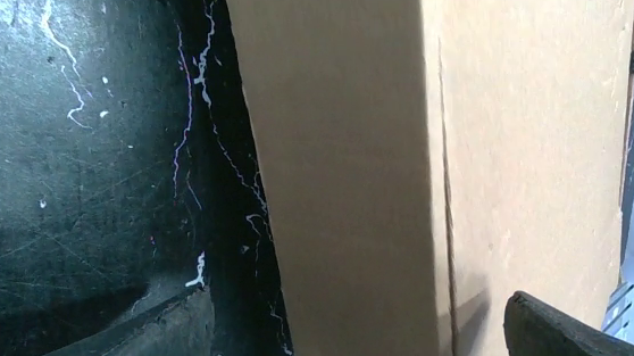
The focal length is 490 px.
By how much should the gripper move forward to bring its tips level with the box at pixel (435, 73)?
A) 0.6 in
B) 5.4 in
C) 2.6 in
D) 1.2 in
A
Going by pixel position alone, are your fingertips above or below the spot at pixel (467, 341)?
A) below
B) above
B
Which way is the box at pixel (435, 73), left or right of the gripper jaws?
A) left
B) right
B
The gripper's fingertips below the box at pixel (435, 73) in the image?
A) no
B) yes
B
